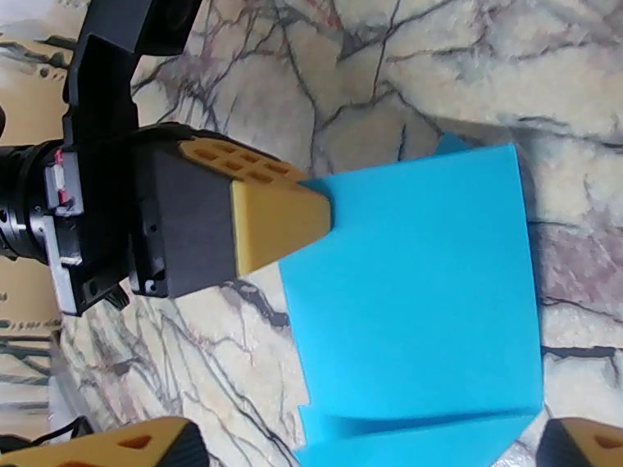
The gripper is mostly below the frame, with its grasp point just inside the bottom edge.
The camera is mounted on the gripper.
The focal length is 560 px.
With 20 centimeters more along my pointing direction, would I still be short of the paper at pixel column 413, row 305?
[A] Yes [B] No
B
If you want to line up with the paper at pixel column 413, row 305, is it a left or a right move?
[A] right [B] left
A
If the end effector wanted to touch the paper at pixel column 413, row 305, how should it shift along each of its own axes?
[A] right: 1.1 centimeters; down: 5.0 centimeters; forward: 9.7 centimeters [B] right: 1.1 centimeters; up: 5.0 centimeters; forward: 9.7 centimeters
A
